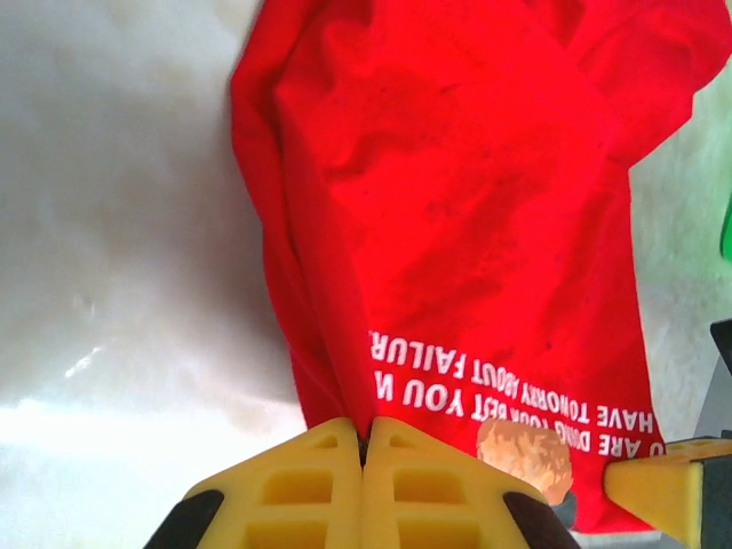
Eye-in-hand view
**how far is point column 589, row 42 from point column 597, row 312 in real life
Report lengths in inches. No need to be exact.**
5 inches

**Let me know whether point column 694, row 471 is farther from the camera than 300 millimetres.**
no

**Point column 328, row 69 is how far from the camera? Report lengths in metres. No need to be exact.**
0.15 metres

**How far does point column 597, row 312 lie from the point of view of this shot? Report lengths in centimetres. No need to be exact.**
22 centimetres

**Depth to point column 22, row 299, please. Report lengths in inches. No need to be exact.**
4 inches

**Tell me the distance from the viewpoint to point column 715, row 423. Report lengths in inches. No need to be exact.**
25 inches

